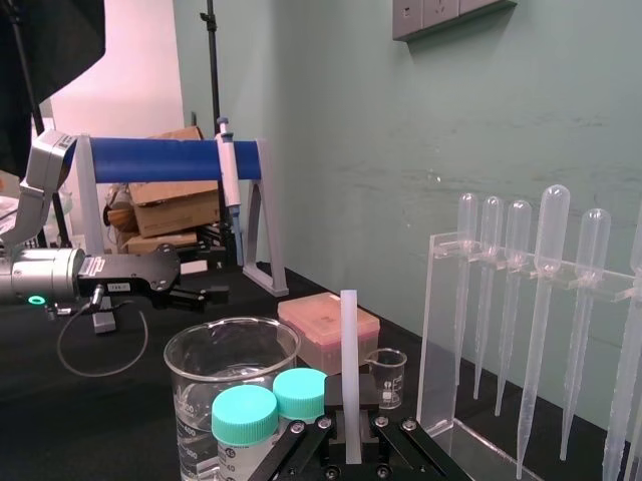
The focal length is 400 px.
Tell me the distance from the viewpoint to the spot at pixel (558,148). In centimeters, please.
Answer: 61.8 centimetres
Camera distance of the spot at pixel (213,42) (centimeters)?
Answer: 108.0 centimetres
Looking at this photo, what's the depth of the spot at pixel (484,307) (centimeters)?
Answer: 29.4 centimetres
